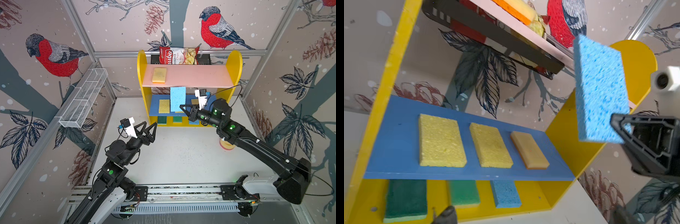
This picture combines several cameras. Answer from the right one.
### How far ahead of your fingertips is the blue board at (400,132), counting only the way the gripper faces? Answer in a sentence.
Ignoring sideways offset, the blue board at (400,132) is ahead of the fingertips along the approach axis by 8.6 inches.

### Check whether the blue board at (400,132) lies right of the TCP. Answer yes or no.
no

